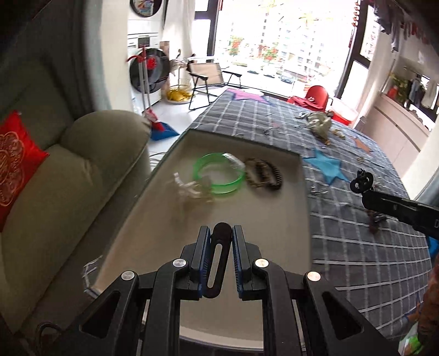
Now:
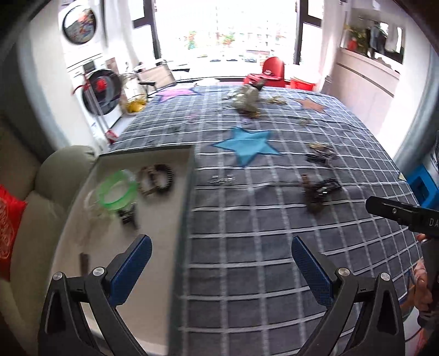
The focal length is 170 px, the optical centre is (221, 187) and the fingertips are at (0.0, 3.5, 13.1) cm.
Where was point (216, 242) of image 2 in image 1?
[320, 242]
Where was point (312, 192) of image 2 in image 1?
[372, 217]
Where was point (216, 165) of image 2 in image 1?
[310, 177]
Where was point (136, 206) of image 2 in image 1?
[243, 195]
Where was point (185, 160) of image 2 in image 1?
[293, 165]
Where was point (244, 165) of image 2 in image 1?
[329, 184]
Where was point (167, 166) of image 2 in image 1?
[272, 165]
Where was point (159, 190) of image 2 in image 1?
[271, 186]
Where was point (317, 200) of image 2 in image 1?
[375, 224]
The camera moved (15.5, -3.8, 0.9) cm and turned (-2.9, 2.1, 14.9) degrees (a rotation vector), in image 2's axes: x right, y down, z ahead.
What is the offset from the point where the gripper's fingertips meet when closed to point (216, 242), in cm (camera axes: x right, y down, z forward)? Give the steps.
In image 1: (320, 242)
Lens distortion: too large to triangulate
Depth: about 20.2 cm
Right of the camera: about -0.6 cm
Down from the camera: about 6.8 cm
Offset = (right, down, depth) - fingertips = (-0.6, 6.8, 20.2) - (0.0, 3.5, 13.1) = (-0.6, 3.3, 7.1) cm
Would closing now pinch that exact spot? no
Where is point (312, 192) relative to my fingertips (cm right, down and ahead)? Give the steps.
In image 1: (372, 217)
Lens distortion: too large to triangulate
Depth: about 22.4 cm
Right of the camera: about 13.4 cm
Down from the camera: about 0.7 cm
Offset = (right, down, depth) - fingertips = (13.4, 0.7, 22.4) - (0.0, 3.5, 13.1) = (13.4, -2.8, 9.3) cm
Would closing now pinch that exact spot? no
